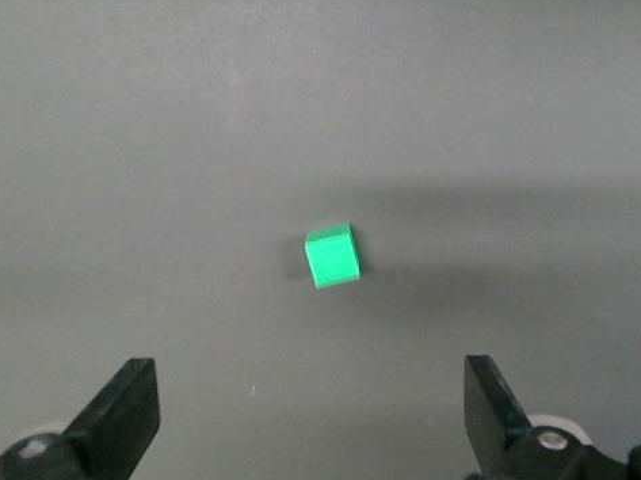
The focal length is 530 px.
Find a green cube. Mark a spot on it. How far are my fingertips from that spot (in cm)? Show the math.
Where the fingertips would meet: pixel (312, 391), depth ≈ 16.4 cm
Green cube: pixel (331, 248), depth ≈ 39.7 cm
Forward = object depth - fingertip depth = 39.7 - 16.4 = 23.3 cm
Right of the fingertips ≈ -0.1 cm
Down from the fingertips ≈ -2.0 cm
Straight-line distance = sqrt(forward^2 + right^2 + down^2) = sqrt(23.3^2 + (-0.1)^2 + (-2.0)^2) = 23.4 cm
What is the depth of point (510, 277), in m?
0.431
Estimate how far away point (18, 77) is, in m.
0.404
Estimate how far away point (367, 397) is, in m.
0.450
